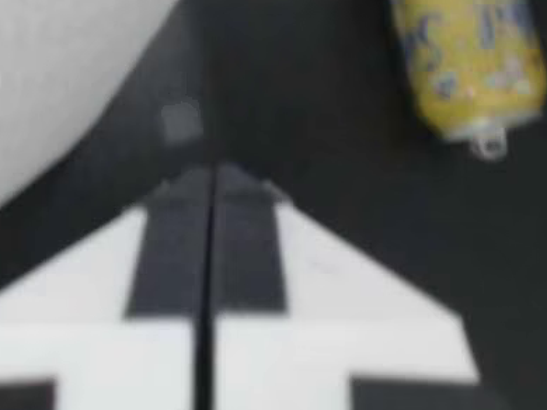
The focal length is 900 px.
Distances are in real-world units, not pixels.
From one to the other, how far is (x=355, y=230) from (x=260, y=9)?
0.129 metres

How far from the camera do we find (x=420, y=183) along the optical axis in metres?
0.496

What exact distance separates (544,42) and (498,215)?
0.373 feet

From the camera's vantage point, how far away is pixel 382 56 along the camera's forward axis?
1.647 ft

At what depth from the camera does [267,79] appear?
0.473 metres

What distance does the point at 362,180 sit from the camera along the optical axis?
0.483 meters

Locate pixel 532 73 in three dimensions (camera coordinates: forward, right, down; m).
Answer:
(0.465, 0.131, -0.067)

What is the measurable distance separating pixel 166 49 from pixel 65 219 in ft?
0.340

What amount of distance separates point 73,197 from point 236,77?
0.355 feet

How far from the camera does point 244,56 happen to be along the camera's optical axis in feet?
1.544

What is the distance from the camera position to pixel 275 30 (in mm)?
480

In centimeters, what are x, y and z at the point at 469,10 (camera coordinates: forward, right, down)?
(45.7, 9.8, -9.8)

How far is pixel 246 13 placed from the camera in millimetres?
476

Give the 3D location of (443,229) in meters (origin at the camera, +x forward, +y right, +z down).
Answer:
(0.497, 0.092, 0.013)

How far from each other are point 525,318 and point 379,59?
0.537 ft

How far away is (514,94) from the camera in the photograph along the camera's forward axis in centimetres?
46.0

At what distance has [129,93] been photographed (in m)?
0.442

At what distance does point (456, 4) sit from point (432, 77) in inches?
1.49
